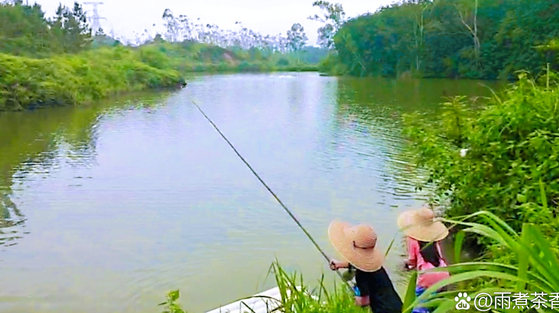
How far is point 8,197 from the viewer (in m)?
6.20

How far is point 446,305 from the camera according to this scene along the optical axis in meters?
0.94

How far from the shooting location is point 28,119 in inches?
533

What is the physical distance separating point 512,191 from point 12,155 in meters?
7.95

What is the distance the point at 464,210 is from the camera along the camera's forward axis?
368 cm

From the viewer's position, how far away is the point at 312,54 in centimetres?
4654

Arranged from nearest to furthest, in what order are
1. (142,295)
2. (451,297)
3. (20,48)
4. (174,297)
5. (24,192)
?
(451,297)
(174,297)
(142,295)
(24,192)
(20,48)

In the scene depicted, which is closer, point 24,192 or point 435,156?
point 435,156

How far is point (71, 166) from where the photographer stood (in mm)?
7804

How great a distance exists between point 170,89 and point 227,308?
21.6 metres

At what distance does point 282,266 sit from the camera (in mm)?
3986

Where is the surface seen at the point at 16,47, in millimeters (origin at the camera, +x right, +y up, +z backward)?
(-9337, 3871, -19714)

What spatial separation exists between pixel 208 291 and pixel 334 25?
31043 millimetres

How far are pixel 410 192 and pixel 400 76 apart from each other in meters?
21.8

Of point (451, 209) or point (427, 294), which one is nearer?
point (427, 294)

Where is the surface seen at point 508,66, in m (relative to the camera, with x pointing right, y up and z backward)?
(6.31, 2.48, -15.07)

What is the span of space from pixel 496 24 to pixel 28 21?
1739 cm

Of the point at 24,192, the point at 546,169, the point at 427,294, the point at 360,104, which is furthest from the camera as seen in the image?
the point at 360,104

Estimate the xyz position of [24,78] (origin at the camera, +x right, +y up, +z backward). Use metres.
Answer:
(-7.19, 2.21, -15.67)

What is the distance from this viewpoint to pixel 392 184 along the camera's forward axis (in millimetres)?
6081

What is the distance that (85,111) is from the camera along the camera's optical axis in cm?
1533

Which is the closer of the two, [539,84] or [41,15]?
[539,84]

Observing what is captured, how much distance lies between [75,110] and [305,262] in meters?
13.1
